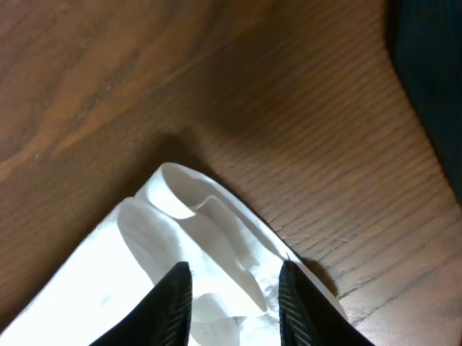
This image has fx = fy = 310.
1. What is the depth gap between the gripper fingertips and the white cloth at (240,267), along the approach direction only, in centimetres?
5.4 cm
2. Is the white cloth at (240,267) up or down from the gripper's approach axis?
down
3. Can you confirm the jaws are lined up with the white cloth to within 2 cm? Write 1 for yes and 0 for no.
0
